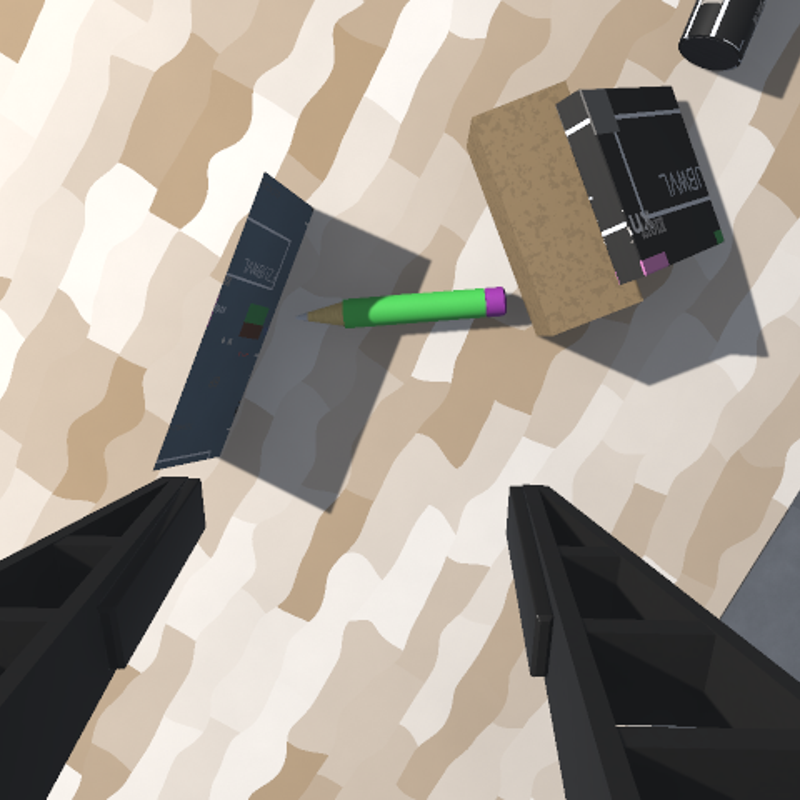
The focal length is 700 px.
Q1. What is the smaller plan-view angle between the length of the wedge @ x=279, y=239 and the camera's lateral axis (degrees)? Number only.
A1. 68

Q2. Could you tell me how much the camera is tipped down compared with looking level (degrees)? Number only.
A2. 84

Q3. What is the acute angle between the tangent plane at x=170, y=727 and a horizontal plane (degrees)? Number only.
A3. 0

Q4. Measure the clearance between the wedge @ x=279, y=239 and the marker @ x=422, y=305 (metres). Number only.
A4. 0.011

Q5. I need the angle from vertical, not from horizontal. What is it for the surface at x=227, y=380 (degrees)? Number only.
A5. 11

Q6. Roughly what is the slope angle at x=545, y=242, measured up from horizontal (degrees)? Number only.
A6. 0

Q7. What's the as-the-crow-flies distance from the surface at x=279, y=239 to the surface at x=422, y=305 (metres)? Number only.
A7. 0.063

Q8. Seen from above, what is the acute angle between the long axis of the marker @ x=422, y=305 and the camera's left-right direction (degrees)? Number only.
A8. 5

